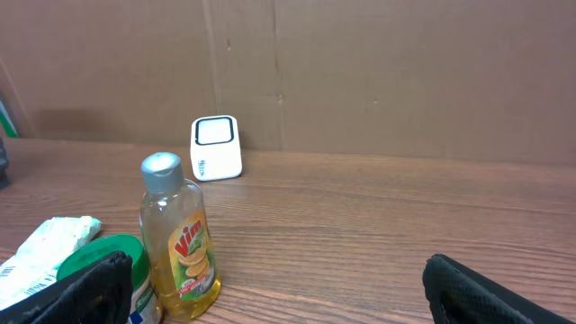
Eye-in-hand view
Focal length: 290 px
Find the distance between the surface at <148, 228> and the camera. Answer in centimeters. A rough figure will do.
25 cm
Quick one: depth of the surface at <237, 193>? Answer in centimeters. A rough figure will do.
50 cm
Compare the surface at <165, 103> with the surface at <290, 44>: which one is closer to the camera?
the surface at <290, 44>
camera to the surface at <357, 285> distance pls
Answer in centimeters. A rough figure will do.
31 cm
